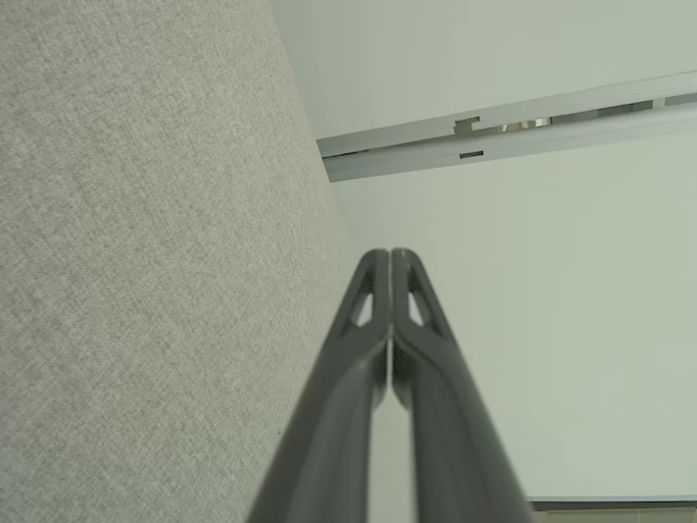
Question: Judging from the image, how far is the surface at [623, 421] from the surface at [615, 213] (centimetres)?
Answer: I get 49.2 cm.

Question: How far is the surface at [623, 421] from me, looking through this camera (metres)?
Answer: Approximately 0.940 m.

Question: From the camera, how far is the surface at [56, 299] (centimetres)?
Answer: Roughly 15.7 cm.

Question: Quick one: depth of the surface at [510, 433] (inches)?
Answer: The camera is 40.1 in from the surface at [510, 433].

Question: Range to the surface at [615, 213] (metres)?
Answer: Roughly 0.691 m.

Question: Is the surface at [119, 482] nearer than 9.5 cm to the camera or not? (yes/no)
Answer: No

